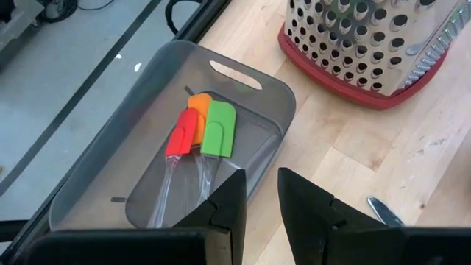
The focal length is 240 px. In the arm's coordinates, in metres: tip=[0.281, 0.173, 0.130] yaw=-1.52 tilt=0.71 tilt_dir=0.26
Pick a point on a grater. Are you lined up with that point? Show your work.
Grater: at (366, 45)
Going straight down, the gripper lands at: (273, 199)
Gap right in the image ≈ 0.080 m
Gap up in the image ≈ 0.105 m
Image right, in the arm's axes = (cos(yaw), sin(yaw)) = (cos(-1.52), sin(-1.52)) = (0.051, -0.999)
Image up, in the arm's axes = (-sin(yaw), cos(yaw)) = (0.999, 0.051)
Move = gap right * image right + gap up * image up = 0.080 * (0.051, -0.999) + 0.105 * (0.999, 0.051) = (0.109, -0.075) m
Target = tip + move = (0.281, 0.173) + (0.109, -0.075) = (0.390, 0.098) m
Distance to move = sqrt(0.109^2 + (-0.075)^2) = 0.132 m
Lined up (within 0.02 m)? 0.132 >= 0.02, so no
